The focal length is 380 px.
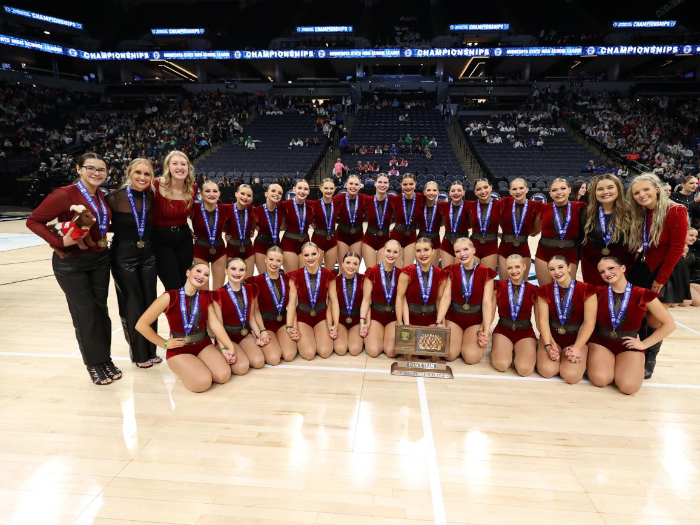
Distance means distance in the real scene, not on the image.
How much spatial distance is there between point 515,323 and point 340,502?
2.15m

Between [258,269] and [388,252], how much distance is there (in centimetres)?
168

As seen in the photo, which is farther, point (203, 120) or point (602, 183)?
point (203, 120)

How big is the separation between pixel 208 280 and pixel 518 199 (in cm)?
305

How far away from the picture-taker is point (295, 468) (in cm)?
222

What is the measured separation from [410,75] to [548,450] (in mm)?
27866

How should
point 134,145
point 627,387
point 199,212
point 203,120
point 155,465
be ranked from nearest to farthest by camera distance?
point 155,465, point 627,387, point 199,212, point 134,145, point 203,120

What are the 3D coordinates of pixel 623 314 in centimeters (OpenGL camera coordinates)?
(213, -41, -288)

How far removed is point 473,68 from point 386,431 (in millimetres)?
31652

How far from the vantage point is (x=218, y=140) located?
18.7 m

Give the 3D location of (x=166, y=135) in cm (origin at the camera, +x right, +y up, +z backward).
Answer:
(-890, 617, -1912)

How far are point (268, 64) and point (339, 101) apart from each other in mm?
7558

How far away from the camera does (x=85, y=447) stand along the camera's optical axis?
245 centimetres

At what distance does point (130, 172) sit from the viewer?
9.84 ft

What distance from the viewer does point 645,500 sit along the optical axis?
1934 millimetres

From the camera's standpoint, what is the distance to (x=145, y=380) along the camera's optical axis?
325 centimetres

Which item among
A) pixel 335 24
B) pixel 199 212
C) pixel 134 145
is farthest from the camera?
pixel 335 24

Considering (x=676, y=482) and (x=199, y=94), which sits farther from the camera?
(x=199, y=94)

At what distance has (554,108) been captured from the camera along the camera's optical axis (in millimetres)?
18859

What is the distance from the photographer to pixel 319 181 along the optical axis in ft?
48.3

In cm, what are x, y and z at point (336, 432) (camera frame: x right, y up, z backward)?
(-8, -112, -253)

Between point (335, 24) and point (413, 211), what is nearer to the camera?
point (413, 211)

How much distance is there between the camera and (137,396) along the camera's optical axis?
9.86ft
